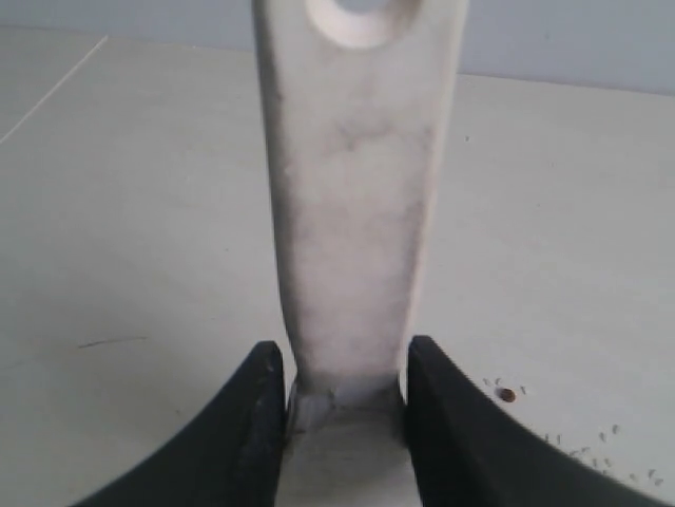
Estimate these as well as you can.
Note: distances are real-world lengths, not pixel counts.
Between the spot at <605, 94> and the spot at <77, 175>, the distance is 52.6 centimetres.
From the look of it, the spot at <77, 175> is 57.7 centimetres from the camera.
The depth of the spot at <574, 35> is 40.1 centimetres.
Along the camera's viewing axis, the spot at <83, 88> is 69.1 centimetres out.
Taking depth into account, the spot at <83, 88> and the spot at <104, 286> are 35.3 centimetres apart.
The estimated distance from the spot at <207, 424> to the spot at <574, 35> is 42.0 centimetres.
